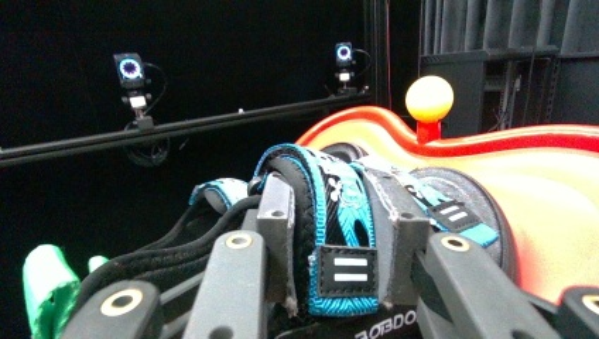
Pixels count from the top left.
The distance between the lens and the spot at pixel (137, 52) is 101.2 cm.
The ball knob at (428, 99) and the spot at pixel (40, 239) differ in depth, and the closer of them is the ball knob at (428, 99).
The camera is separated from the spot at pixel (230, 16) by 111.8 cm.
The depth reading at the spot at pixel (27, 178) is 92.8 cm.
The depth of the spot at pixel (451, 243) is 7.0 cm.
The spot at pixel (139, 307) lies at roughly 5.4 cm from the camera.
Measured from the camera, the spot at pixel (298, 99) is 132.7 cm away.
